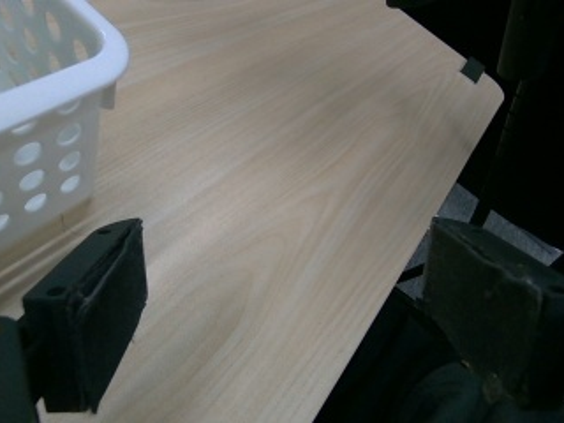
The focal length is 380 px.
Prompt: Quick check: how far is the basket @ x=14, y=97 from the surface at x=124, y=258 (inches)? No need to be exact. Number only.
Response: 2

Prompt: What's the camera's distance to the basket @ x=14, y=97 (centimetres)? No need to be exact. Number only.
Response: 9

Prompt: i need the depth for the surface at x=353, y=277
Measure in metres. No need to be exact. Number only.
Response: 0.21

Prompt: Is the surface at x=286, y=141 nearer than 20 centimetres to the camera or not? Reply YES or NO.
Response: NO

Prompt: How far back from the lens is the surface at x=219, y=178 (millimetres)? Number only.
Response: 207

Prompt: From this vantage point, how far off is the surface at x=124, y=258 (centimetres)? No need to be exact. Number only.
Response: 7

